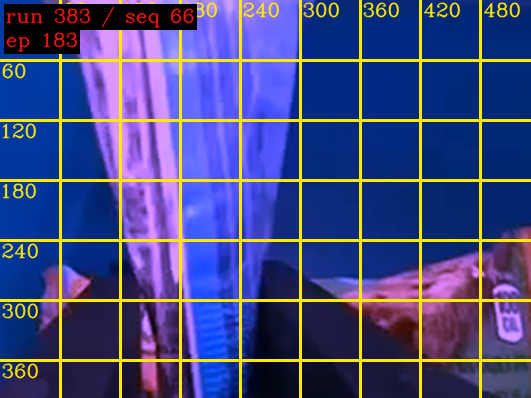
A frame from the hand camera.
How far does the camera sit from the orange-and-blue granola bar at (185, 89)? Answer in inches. The scene depth at the orange-and-blue granola bar at (185, 89) is 3.3 inches.
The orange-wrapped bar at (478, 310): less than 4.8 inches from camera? No.
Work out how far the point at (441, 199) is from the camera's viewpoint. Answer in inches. From where the picture was taken, the point at (441, 199) is about 7.5 inches away.
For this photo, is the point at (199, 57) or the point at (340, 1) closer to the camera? The point at (199, 57) and the point at (340, 1) differ in depth, and the closer of them is the point at (199, 57).
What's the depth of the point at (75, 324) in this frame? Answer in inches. Seen from the camera, the point at (75, 324) lies at a depth of 3.2 inches.
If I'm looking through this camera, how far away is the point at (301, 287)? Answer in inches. Looking through the camera, the point at (301, 287) is about 3.8 inches away.
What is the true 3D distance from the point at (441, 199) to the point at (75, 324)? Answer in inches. The straight-line distance between the point at (441, 199) and the point at (75, 324) is 5.0 inches.
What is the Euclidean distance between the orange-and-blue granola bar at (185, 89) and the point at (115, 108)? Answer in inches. Taking depth into account, the orange-and-blue granola bar at (185, 89) and the point at (115, 108) are 0.3 inches apart.
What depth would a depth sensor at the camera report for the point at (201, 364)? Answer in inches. The range from the camera to the point at (201, 364) is 3.5 inches.
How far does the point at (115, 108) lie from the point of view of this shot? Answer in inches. The point at (115, 108) appears at a camera distance of 3.3 inches.
